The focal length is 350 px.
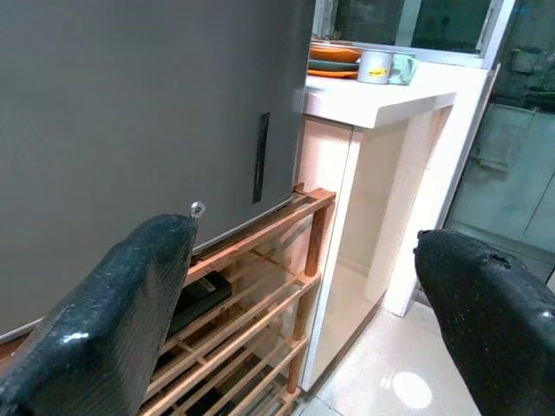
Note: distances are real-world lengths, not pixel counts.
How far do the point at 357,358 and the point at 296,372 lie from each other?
11.67 inches

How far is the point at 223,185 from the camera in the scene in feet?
1.329

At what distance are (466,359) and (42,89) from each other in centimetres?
27.4

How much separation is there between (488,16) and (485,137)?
0.363 meters

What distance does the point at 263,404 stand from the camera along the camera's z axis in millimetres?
855

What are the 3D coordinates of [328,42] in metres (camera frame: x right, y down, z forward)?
(0.156, -0.482, 1.044)

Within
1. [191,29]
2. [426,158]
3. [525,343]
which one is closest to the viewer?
[525,343]

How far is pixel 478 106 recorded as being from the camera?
3.055ft

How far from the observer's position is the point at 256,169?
0.444 meters

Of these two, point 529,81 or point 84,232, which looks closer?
point 84,232

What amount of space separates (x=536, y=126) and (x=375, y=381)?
88.1 centimetres

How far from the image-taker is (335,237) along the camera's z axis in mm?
667

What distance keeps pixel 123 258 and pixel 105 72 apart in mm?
239

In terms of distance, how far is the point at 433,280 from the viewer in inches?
3.57

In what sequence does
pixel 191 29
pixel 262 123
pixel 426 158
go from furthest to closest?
pixel 426 158 → pixel 262 123 → pixel 191 29

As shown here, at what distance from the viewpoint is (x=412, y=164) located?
35.24 inches

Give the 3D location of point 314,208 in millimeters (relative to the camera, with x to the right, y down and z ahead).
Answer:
(62, 8, 574)

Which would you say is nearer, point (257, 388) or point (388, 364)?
point (257, 388)

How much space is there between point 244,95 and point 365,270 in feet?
2.125

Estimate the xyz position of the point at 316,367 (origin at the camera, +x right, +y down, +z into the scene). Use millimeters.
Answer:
(102, 413, 874)

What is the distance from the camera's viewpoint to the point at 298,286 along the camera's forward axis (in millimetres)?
708

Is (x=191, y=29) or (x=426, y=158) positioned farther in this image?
(x=426, y=158)

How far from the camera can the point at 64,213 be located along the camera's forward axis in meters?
0.270
